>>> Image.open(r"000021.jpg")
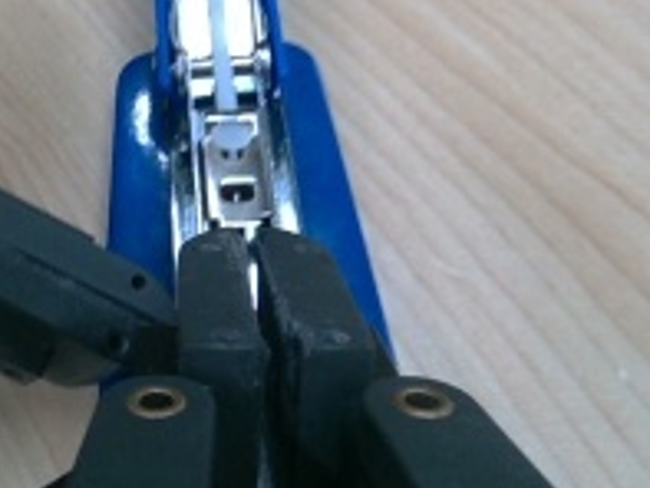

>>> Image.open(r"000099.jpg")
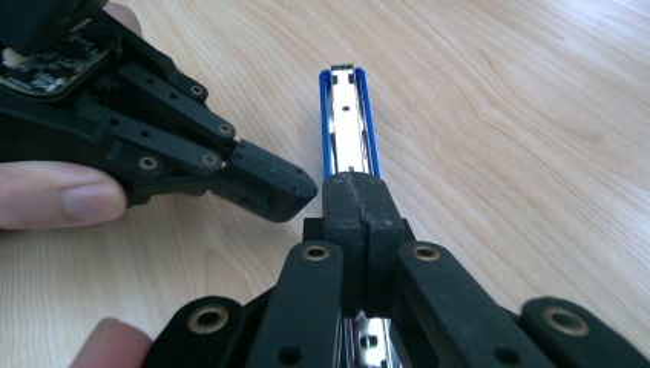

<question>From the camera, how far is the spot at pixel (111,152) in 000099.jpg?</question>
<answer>Around 0.106 m.</answer>
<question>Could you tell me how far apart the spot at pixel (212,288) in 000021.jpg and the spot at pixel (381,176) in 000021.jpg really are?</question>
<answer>Approximately 0.096 m.</answer>
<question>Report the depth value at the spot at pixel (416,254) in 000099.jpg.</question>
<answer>0.069 m.</answer>
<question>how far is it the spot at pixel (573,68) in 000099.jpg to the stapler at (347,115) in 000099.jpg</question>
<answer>About 0.178 m.</answer>
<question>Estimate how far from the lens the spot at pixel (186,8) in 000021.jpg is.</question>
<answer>About 0.148 m.</answer>
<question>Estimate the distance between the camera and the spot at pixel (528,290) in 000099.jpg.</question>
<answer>Its depth is about 0.152 m.</answer>
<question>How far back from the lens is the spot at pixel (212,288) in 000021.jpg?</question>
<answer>It's about 0.082 m away.</answer>
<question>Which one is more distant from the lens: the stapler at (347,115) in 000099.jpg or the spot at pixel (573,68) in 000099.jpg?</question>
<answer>The spot at pixel (573,68) in 000099.jpg is further.</answer>
